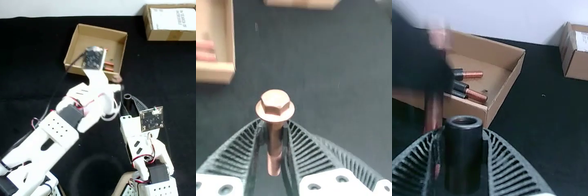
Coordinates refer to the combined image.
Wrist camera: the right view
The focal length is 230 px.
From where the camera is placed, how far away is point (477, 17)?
18.36 inches

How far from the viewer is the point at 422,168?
101 mm

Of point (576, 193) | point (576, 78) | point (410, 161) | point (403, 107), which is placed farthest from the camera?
point (576, 78)

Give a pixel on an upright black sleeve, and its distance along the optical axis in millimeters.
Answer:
(462, 154), 122 millimeters

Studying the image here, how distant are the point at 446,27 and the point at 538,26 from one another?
0.618 ft

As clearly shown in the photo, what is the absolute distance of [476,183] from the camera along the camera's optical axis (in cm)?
13.0

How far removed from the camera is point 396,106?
30.9cm

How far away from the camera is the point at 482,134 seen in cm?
13.1

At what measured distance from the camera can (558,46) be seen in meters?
0.487

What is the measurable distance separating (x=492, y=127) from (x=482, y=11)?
262mm

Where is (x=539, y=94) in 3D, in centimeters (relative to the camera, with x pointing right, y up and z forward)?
(7.6, 0.6, 36.2)

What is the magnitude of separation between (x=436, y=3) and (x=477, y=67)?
0.562ft

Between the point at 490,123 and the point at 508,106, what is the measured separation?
0.044 meters

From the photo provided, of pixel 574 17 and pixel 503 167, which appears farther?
pixel 574 17

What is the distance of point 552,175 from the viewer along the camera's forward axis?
25.5 centimetres

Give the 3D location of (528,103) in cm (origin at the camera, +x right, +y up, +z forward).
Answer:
(5.6, -0.8, 34.3)

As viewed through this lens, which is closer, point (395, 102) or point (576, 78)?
point (395, 102)

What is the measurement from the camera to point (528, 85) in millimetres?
378
